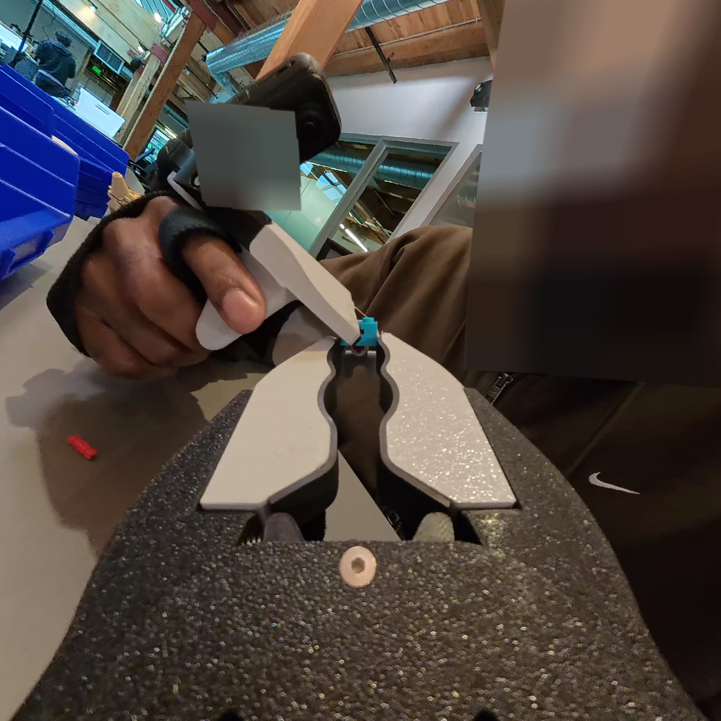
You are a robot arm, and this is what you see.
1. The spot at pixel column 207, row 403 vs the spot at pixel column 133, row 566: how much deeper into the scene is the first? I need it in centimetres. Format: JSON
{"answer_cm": 20.7}
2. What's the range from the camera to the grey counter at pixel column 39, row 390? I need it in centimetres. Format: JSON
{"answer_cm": 17.1}
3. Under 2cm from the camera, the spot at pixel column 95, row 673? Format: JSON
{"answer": false}
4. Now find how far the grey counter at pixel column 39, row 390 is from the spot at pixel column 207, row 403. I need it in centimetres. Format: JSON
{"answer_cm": 10.4}
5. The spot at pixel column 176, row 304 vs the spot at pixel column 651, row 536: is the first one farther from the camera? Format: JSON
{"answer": false}
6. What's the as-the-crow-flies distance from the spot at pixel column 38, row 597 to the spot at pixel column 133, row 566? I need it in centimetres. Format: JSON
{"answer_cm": 9.9}
